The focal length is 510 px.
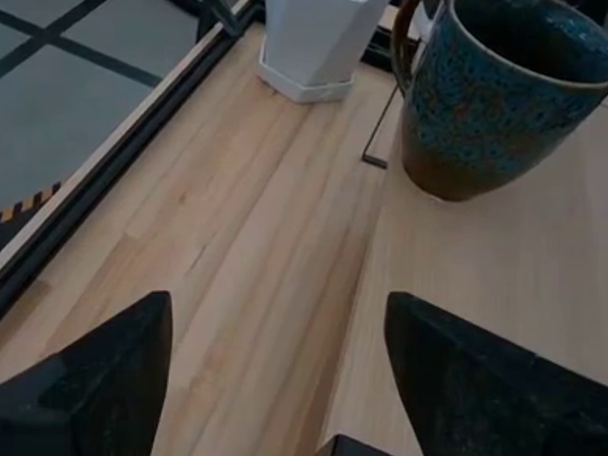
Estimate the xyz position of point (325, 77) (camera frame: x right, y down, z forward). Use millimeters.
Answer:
(24, -178, 607)

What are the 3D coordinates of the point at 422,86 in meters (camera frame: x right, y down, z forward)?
(0.070, -0.085, 0.316)

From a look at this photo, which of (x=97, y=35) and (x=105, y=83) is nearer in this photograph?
(x=105, y=83)

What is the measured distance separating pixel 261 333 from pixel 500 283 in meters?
0.190

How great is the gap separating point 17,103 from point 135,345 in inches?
73.02

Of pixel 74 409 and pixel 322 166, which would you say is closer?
pixel 74 409

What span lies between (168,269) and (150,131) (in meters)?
0.165

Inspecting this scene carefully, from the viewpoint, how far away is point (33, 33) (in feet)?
6.080

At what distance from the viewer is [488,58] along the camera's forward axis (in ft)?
0.888

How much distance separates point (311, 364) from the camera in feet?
1.375

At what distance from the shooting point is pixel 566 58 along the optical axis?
0.333 metres

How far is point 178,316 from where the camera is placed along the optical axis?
1.352ft

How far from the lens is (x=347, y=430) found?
24.5 centimetres

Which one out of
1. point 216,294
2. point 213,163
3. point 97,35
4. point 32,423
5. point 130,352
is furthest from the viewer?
point 97,35

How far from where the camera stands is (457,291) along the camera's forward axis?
0.317 meters

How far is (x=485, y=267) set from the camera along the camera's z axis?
0.336 metres

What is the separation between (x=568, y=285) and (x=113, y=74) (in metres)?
1.828

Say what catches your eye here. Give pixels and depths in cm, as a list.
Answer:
- white hexagonal pot (325, 16): 53.6 cm
